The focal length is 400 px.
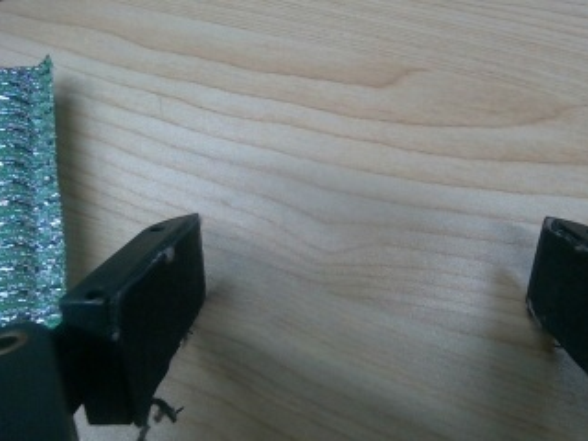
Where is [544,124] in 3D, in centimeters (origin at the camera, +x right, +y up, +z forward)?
(8.1, 3.1, 12.2)

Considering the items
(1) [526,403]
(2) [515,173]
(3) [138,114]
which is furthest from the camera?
(3) [138,114]

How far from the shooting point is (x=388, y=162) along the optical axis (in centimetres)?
11.9

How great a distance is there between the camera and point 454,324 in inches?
3.77

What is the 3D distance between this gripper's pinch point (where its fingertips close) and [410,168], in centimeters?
2.9

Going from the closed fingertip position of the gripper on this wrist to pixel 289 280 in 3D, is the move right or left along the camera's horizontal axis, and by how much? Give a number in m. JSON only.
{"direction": "left", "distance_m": 0.019}

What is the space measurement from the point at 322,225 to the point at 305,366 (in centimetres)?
3.8

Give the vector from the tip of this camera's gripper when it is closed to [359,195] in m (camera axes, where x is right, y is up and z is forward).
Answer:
(0.001, 0.014, 0.003)

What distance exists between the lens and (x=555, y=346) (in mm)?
91

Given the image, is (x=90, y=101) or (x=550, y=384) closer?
(x=550, y=384)

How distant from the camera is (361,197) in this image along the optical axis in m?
0.114

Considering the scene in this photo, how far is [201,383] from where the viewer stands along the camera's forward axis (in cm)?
9.5

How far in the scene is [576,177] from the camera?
0.367 feet

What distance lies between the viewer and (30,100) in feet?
0.421

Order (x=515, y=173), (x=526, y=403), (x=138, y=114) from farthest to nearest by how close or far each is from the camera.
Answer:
(x=138, y=114) → (x=515, y=173) → (x=526, y=403)

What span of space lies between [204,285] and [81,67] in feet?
0.322

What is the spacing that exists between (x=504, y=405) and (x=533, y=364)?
12 mm

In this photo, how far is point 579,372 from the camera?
0.289 feet

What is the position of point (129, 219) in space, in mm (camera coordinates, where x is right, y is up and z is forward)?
(-46, 0, 117)

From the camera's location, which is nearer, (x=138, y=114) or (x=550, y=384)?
(x=550, y=384)

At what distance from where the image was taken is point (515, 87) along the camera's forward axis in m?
0.129

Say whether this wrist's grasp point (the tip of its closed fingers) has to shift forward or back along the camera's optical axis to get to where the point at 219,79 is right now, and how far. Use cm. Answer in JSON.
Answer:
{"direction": "forward", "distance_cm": 2.8}

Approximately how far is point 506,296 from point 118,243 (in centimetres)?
10.4

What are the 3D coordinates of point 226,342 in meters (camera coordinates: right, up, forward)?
(-0.016, -0.030, 0.099)

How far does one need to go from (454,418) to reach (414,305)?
2.6 cm

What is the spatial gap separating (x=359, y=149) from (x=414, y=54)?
4.8cm

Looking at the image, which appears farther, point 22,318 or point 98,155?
point 98,155
